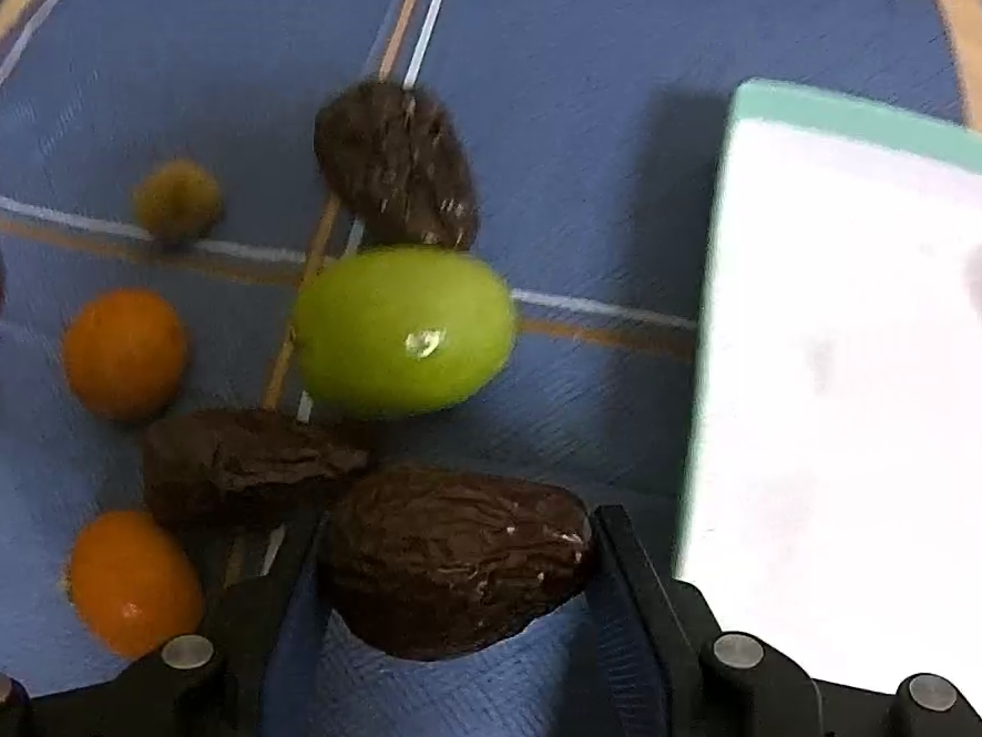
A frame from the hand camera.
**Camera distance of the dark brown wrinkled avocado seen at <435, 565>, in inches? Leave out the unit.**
3.8

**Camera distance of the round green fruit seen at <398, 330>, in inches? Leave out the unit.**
5.6

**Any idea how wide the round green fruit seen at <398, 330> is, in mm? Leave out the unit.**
49

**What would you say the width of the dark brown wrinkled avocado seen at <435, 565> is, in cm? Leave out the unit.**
4.2

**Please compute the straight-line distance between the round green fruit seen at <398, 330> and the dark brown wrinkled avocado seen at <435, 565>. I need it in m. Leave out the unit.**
0.058

